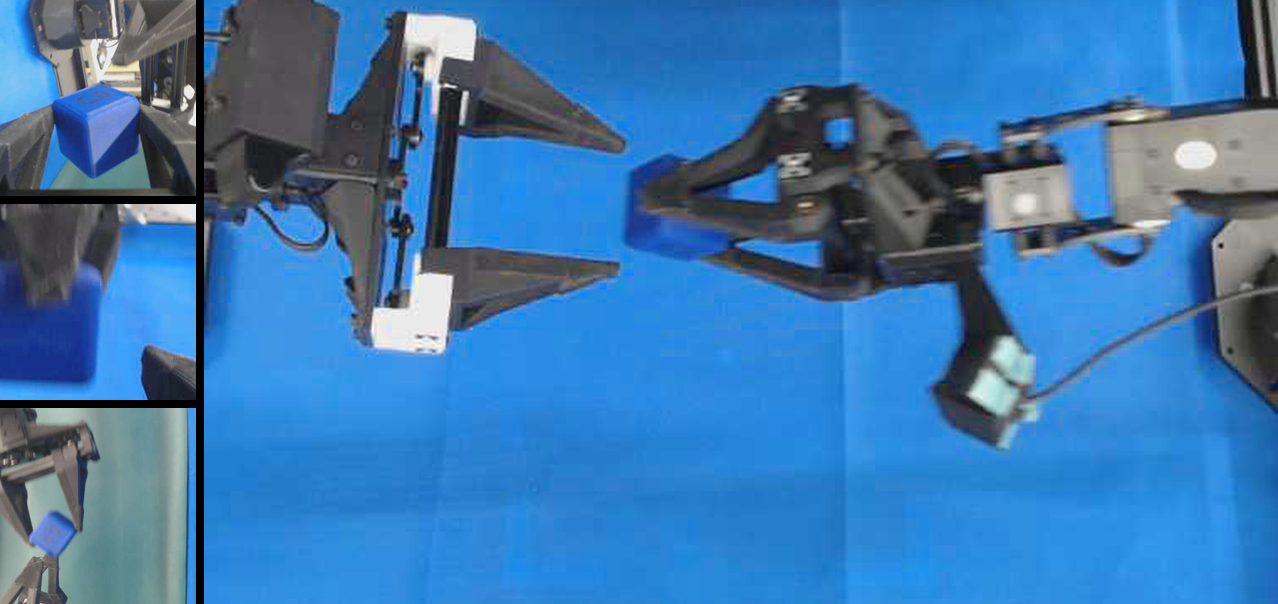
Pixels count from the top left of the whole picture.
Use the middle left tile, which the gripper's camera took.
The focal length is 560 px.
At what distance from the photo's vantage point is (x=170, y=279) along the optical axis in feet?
2.09

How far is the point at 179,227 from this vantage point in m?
0.67

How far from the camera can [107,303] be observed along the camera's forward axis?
0.60 meters

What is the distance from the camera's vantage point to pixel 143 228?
2.189 feet

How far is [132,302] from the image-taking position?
60.1cm

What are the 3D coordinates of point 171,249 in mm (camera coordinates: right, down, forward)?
(85, -60, 668)

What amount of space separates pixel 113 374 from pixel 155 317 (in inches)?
3.72

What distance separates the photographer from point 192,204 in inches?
30.00

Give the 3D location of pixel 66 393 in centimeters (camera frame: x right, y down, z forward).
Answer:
(-2.8, 8.2, 50.1)

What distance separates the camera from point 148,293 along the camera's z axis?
2.014ft

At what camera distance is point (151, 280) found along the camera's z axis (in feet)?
2.07

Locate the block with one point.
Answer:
[34,338]
